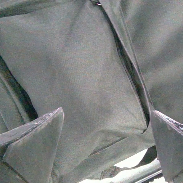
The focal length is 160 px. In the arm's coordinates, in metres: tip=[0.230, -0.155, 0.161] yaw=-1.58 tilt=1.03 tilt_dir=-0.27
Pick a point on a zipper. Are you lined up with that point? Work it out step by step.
Zipper: at (129, 74)
Going straight down, the gripper lands at: (87, 112)
Gap right in the picture ≈ 0.056 m
Gap up in the picture ≈ 0.052 m
Picture right, in the arm's axes = (cos(yaw), sin(yaw)) = (cos(-1.58), sin(-1.58)) = (-0.009, -1.000)
Picture up, in the arm's axes = (-sin(yaw), cos(yaw)) = (1.000, -0.009)
Move = gap right * picture right + gap up * picture up = 0.056 * (-0.009, -1.000) + 0.052 * (1.000, -0.009) = (0.051, -0.056) m
Target = tip + move = (0.230, -0.155) + (0.051, -0.056) = (0.281, -0.211) m
Length of the move = sqrt(0.051^2 + (-0.056)^2) = 0.076 m
Lined up (within 0.02 m)? 0.076 >= 0.02, so no
